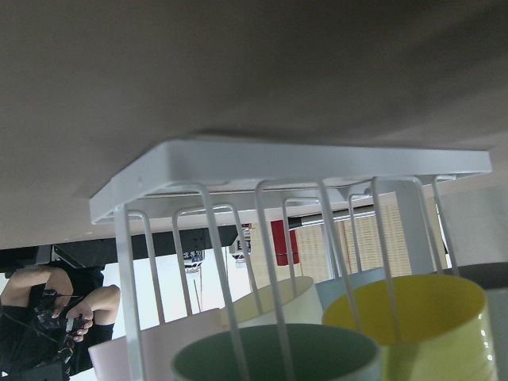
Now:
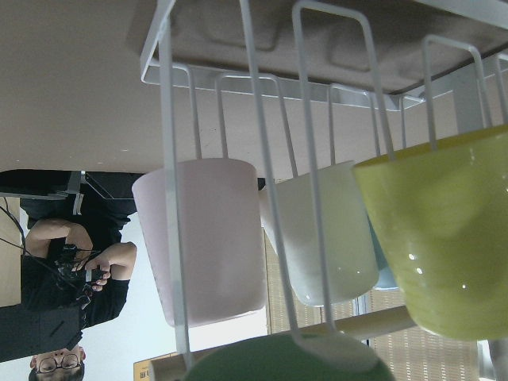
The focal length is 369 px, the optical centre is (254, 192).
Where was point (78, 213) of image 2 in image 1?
[56, 258]
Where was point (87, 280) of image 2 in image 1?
[68, 330]
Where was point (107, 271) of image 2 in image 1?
[89, 320]
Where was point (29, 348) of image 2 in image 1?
out of view
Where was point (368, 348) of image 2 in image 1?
out of view
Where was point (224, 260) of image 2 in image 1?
out of view
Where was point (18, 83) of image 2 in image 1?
out of view
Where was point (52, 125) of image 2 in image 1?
[10, 233]
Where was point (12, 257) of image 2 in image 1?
out of view
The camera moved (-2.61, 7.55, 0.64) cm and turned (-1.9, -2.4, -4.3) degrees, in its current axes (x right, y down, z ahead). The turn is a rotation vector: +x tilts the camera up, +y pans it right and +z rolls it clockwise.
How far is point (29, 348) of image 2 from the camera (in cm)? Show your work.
Match in image 1: out of view, so can't triangulate
Depth by eye ≈ 101.7 cm
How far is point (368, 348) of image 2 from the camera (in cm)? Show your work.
Match in image 1: out of view, so can't triangulate
Depth by eye ≈ 15.5 cm
